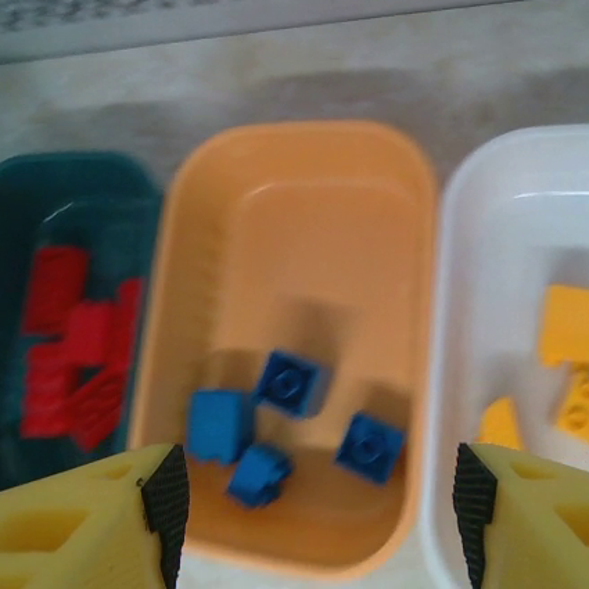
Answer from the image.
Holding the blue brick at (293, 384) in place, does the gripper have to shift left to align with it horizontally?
Yes
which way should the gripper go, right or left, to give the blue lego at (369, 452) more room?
Left
